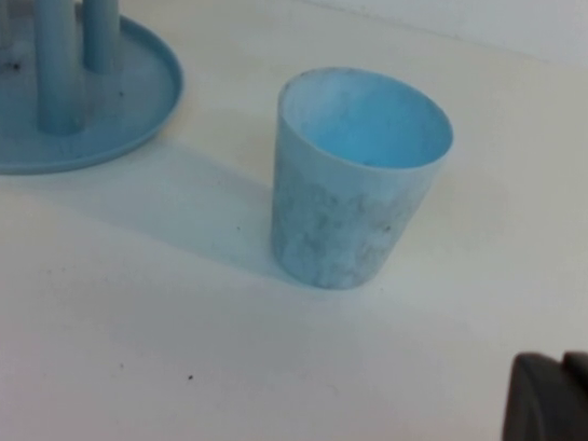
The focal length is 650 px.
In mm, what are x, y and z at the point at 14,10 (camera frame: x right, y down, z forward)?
(-194, -146, 461)

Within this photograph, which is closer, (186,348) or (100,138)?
(186,348)

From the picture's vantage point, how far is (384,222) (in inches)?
11.38

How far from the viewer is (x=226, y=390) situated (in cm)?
27.7

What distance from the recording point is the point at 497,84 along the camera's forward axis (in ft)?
1.740

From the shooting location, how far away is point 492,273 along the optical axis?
14.34 inches

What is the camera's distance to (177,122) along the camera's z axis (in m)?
0.410

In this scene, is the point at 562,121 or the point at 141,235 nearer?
the point at 141,235

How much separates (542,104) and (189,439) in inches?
15.60

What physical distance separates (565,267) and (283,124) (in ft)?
0.668

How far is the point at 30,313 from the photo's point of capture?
285 millimetres

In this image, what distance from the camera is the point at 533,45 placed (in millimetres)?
577

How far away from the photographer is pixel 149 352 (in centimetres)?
28.3

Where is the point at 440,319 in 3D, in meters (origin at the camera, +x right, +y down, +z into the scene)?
(0.074, 0.050, 0.331)

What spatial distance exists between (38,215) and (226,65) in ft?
0.647

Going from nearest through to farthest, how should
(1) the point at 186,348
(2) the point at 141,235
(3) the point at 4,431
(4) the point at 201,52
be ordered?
(3) the point at 4,431 < (1) the point at 186,348 < (2) the point at 141,235 < (4) the point at 201,52

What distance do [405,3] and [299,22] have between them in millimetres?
97

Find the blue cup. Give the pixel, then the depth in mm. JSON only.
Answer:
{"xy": [353, 174], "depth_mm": 263}
